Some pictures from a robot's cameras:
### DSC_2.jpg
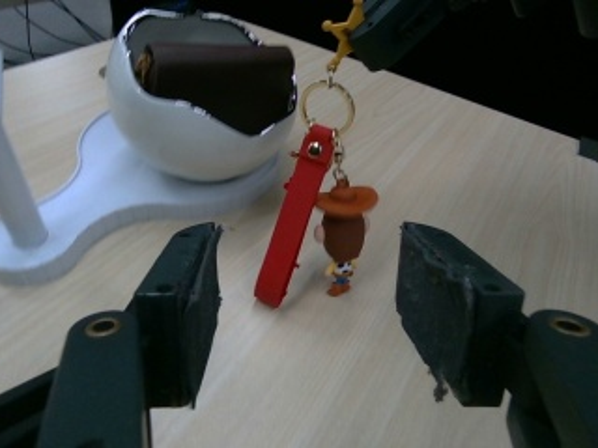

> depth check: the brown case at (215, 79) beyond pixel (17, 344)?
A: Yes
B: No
A
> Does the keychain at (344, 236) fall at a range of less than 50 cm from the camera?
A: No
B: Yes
B
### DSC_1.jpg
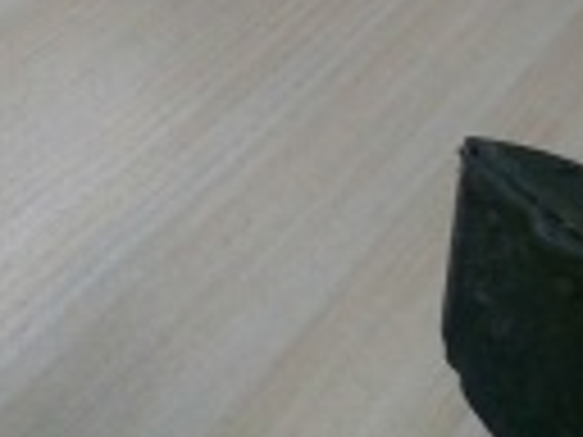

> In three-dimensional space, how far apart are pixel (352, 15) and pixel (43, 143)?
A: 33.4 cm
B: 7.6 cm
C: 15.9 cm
B
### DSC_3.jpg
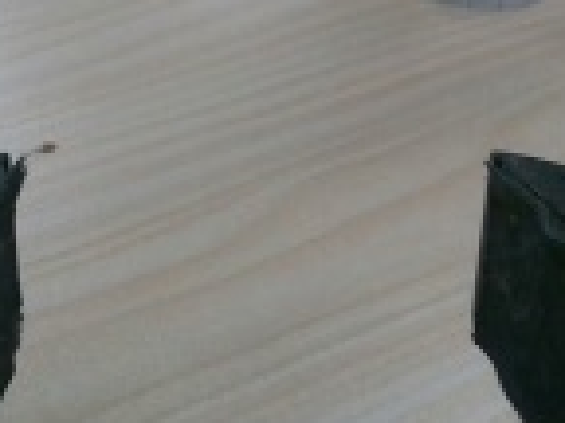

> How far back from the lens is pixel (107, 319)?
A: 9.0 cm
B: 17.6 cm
B
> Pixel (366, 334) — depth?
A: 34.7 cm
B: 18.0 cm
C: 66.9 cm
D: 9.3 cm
B
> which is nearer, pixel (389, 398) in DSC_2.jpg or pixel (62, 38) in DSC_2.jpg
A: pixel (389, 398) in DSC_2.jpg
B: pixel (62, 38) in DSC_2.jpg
A
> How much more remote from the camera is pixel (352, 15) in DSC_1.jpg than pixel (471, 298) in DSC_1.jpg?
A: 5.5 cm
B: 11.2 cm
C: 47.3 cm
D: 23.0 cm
B
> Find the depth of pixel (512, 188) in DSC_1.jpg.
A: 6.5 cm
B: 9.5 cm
B
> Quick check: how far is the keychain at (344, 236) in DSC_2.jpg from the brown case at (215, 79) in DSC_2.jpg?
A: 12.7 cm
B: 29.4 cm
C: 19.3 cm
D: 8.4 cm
A
